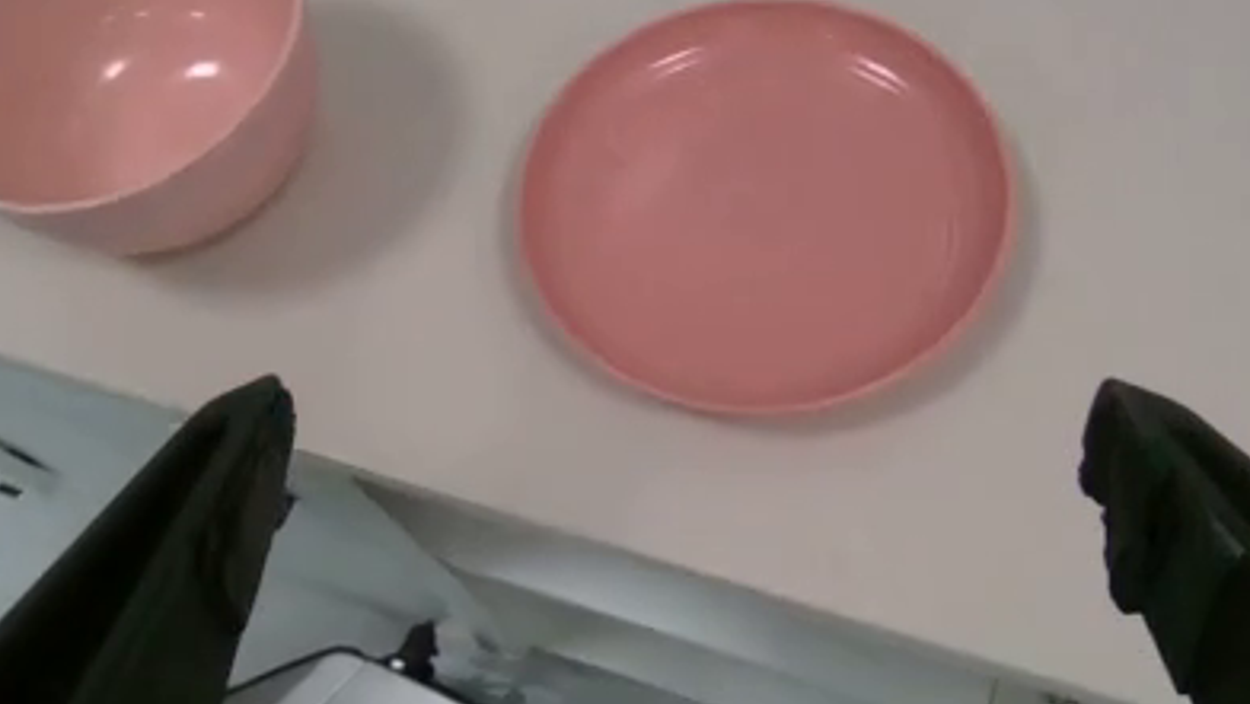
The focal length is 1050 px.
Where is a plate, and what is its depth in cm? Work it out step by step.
Location: (766, 170)
Edge pixels: (521, 207), (1012, 207)
Size in pixels = 1012 - 521 = 491 px
Real size ≈ 16.7 cm
Distance from the camera = focal length × real size / size in pixels = 1050 × 16.7 / 491 = 35.7 cm
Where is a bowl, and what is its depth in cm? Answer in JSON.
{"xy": [113, 55], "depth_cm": 41.5}
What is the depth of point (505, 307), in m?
0.37
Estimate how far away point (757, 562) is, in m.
0.33
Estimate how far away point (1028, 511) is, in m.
0.32
